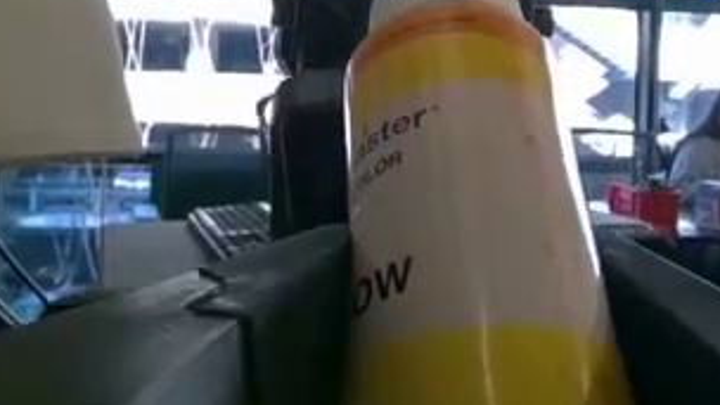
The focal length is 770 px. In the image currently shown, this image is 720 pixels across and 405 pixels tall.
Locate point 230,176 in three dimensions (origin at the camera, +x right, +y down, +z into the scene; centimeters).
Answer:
(-49.0, -10.7, 297.9)

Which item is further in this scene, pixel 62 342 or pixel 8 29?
pixel 8 29

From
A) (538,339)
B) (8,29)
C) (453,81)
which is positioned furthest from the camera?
(8,29)

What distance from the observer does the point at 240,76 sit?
335.4 cm

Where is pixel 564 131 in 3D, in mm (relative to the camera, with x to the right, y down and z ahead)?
(29, -10, 105)

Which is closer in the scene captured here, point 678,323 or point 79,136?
point 678,323

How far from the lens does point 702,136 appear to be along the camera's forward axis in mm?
2652

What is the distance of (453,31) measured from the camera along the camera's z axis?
10.7cm

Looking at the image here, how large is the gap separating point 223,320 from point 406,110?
0.046 meters

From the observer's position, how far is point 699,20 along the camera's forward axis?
3.419m

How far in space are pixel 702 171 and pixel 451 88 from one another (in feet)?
8.841

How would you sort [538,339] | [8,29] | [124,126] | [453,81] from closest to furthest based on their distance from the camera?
[538,339] → [453,81] → [8,29] → [124,126]

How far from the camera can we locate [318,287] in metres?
0.087

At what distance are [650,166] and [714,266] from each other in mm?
666

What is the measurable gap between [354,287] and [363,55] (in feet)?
0.128

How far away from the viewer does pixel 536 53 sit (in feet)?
0.363

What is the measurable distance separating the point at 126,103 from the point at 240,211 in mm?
957

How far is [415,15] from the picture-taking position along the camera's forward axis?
0.111m

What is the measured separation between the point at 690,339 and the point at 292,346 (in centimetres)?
3.8

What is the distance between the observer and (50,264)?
351.2 centimetres

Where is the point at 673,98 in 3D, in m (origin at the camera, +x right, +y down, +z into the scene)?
(1.471, -0.487, 3.471)

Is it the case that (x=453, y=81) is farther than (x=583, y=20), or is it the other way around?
(x=583, y=20)

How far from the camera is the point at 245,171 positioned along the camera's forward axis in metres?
2.966
